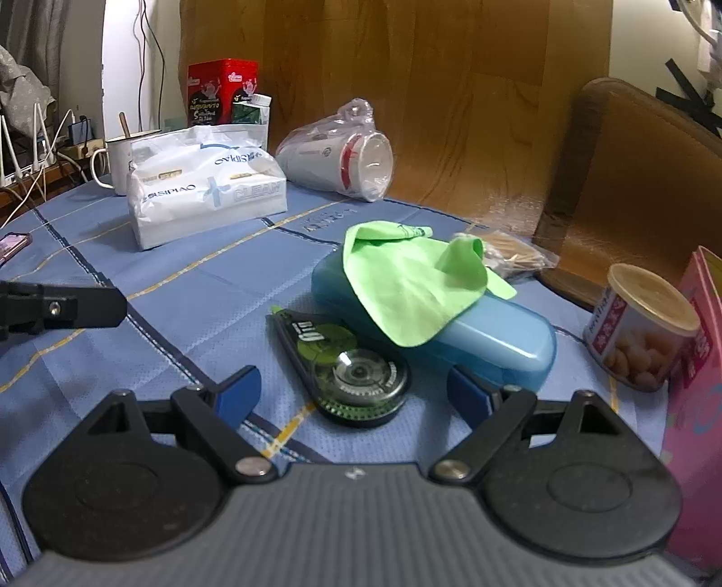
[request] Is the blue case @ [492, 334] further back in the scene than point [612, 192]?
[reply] No
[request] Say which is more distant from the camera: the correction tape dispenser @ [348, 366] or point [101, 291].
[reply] The correction tape dispenser @ [348, 366]
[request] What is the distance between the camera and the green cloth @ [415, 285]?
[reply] 0.165 metres
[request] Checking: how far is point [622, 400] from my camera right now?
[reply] 0.146 metres
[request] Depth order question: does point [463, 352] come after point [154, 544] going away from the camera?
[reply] Yes
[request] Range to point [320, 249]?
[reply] 0.275 metres
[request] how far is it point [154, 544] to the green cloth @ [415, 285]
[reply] 0.152 metres
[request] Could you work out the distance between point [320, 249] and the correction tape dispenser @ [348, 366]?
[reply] 0.142 metres
